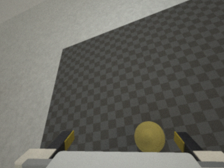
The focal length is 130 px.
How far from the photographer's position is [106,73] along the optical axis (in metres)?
0.301

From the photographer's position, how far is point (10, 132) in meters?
1.596

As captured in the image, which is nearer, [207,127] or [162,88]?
[207,127]

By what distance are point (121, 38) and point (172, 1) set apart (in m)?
1.774

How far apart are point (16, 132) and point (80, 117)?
171.5cm

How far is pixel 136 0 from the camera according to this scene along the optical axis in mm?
1932

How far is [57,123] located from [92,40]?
250 millimetres

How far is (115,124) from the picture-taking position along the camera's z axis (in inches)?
9.23

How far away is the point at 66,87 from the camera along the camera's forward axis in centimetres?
33.3

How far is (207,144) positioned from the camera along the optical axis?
167 millimetres

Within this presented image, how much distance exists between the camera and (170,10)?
0.320 metres

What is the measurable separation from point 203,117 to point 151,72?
118mm

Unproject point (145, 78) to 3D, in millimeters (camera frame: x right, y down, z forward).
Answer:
(69, -12, 254)

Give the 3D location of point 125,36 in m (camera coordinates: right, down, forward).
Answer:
(0.037, -0.131, 0.340)

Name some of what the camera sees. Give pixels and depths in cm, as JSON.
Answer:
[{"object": "ball", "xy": [149, 137], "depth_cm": 16.3}]

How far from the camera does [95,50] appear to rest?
14.29 inches

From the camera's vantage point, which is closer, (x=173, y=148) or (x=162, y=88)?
(x=173, y=148)
